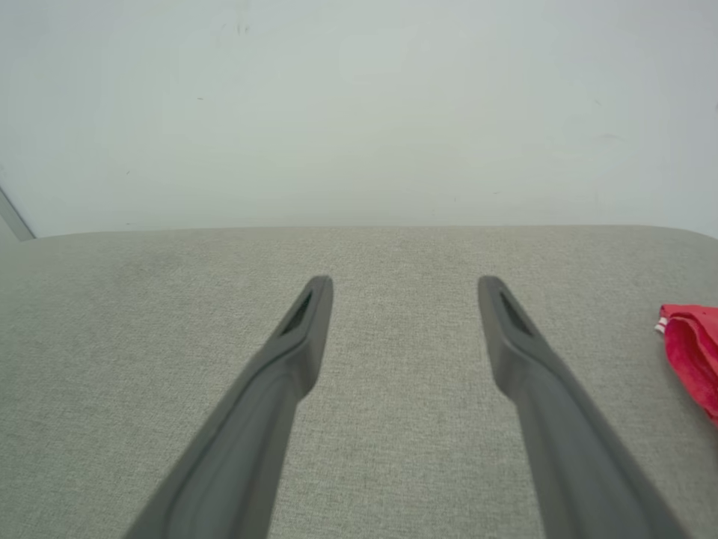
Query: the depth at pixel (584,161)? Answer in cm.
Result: 54 cm from the camera.
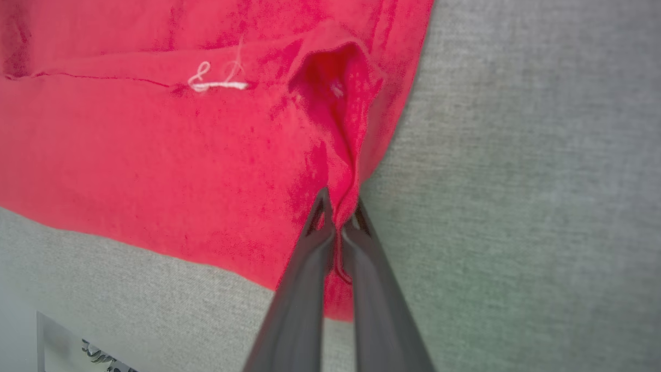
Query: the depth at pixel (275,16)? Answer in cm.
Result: 10 cm from the camera.
